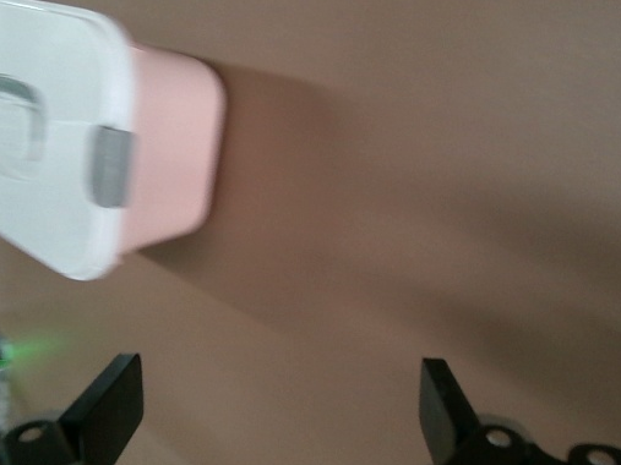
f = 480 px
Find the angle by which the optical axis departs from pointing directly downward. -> Around 35 deg
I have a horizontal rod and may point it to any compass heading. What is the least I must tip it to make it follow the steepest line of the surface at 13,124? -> Around 1 deg
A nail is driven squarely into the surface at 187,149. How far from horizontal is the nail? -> Around 12 deg
